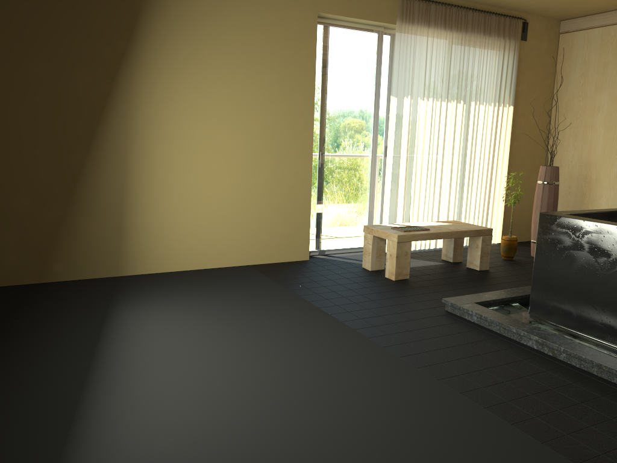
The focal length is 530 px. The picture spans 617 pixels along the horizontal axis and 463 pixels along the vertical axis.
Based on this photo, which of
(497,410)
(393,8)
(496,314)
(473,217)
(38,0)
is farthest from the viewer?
(473,217)

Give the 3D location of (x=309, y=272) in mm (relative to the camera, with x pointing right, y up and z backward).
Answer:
(8, -439, -4746)

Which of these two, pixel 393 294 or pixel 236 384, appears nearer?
pixel 236 384

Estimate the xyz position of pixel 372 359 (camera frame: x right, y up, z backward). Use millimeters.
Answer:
(351, -745, -2923)

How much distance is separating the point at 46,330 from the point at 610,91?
5933 millimetres

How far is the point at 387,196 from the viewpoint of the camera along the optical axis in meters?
5.51

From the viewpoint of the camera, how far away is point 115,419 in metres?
2.23

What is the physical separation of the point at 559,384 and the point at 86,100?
3715mm

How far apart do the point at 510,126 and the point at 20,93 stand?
4.99 meters

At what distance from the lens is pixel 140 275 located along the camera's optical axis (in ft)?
14.6

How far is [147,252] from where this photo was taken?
4.49 meters

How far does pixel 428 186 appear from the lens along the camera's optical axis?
5758 mm

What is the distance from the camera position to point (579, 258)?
329 cm

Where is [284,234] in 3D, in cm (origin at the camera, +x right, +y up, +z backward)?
(-23, -10, -507)

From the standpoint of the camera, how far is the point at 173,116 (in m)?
4.41

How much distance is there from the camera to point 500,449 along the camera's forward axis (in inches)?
82.9

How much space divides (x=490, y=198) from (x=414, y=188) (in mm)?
1116

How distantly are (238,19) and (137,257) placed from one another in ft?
7.18

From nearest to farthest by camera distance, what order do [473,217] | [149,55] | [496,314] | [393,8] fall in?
[496,314], [149,55], [393,8], [473,217]

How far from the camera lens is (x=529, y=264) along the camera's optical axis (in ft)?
17.6

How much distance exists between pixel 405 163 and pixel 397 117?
0.49m

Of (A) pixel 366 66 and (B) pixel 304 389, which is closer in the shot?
(B) pixel 304 389

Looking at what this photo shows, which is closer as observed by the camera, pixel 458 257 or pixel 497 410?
pixel 497 410
